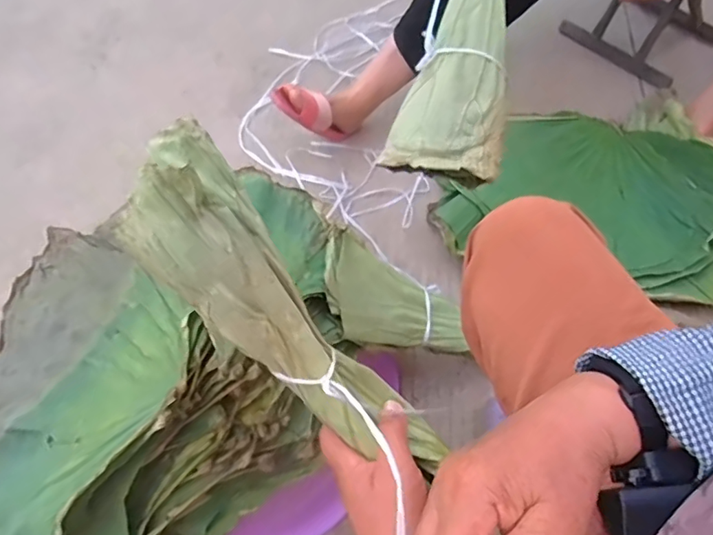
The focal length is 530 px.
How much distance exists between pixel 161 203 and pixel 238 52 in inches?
45.84

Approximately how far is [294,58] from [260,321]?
3.878 feet

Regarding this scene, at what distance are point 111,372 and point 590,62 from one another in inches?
50.57

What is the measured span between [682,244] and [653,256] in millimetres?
60

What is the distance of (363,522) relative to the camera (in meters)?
0.400

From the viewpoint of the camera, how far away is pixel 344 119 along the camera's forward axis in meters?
1.168

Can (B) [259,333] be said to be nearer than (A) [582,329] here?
Yes

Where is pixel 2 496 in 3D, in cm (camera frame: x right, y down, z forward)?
(-38.0, 24.8, 61.2)

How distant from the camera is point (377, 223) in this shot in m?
1.110

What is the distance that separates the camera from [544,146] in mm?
1086

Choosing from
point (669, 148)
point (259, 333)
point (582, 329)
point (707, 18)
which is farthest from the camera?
point (707, 18)

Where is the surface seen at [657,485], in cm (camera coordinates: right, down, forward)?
(16.7, 12.1, 28.1)

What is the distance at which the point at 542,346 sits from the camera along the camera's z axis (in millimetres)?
513

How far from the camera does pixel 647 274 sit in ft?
3.092

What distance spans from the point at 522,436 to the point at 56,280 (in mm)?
683

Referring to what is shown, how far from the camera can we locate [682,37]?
4.271 feet

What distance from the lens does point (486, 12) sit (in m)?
0.710

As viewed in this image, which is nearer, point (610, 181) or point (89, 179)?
point (610, 181)

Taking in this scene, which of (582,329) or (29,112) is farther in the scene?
(29,112)

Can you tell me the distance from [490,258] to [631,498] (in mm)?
306

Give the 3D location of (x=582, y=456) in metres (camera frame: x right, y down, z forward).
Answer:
(0.119, 0.100, 0.272)

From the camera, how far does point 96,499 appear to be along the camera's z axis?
558 millimetres

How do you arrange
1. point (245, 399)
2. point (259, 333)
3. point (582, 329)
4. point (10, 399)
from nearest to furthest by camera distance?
1. point (259, 333)
2. point (582, 329)
3. point (245, 399)
4. point (10, 399)
